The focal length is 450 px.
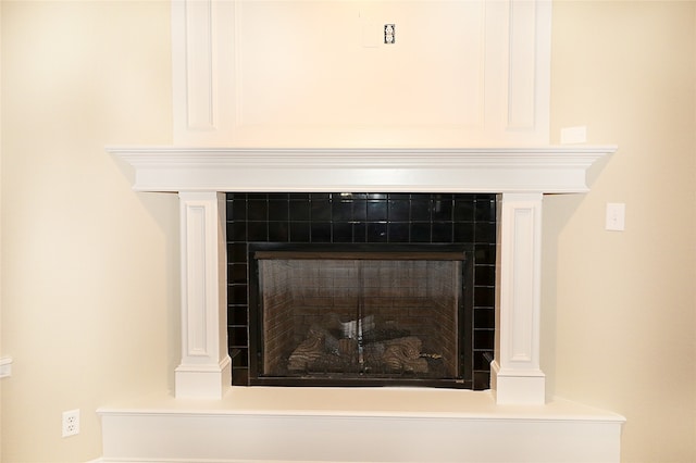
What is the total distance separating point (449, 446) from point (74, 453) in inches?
68.6

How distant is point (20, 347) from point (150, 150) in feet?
3.55

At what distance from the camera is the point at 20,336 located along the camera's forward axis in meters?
2.07

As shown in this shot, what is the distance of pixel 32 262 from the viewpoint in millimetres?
2068

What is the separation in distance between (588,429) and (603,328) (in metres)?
0.46

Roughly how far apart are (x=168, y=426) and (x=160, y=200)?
1064mm

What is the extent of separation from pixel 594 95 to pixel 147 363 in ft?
8.11

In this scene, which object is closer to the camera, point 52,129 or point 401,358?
point 52,129

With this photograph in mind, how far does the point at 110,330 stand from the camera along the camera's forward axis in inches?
85.6

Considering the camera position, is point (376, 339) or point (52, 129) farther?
point (376, 339)

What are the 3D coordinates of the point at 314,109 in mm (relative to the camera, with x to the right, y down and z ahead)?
(-158, -584, 2170)

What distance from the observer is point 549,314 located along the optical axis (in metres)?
2.23

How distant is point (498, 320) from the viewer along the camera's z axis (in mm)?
2236

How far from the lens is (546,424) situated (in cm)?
204

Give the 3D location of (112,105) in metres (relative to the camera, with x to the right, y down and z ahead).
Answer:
(-1.10, -0.59, 2.12)

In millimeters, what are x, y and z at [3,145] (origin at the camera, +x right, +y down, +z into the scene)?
(-1536, -386, 2029)

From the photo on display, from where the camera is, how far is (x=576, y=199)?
2.16 m

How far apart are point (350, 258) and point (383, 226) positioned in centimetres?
23

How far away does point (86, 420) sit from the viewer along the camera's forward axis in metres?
2.14

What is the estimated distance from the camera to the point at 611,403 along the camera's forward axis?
2.11m
